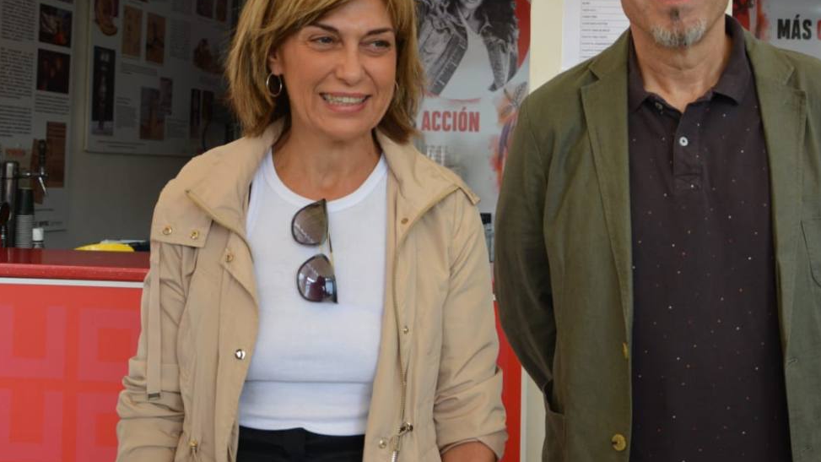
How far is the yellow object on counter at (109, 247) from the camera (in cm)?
356.4
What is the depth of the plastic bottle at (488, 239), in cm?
476.2
